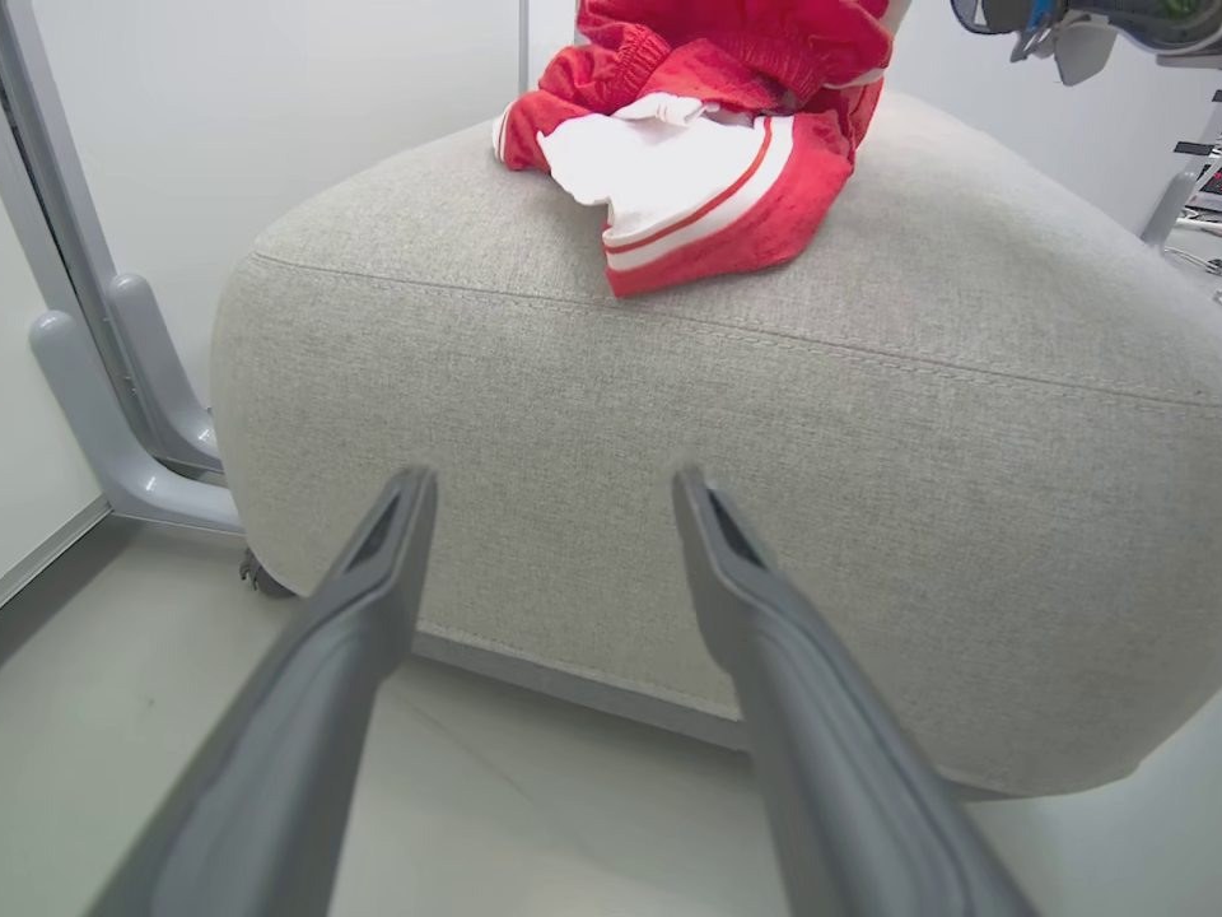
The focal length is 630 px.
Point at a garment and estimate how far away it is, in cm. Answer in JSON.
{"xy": [690, 122], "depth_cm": 27.5}
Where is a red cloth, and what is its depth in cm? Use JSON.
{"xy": [752, 55], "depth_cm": 30.3}
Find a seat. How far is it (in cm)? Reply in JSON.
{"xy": [984, 418], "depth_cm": 23.8}
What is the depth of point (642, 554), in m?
0.299
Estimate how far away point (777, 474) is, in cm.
26.1
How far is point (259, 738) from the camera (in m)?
0.063
